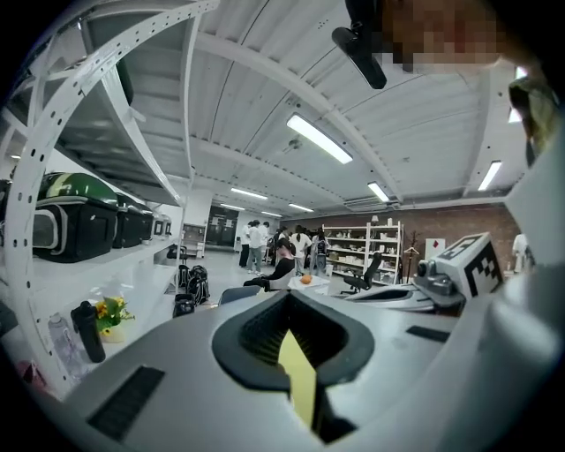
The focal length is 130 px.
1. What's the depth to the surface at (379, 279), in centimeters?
Around 332.9 centimeters.
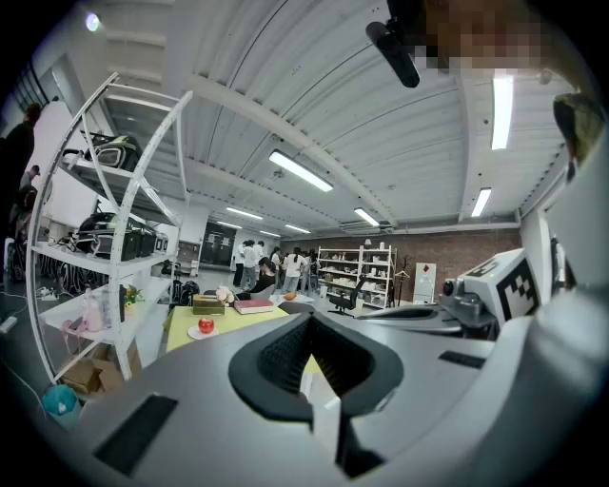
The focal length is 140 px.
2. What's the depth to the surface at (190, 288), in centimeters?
Around 220.8 centimeters.
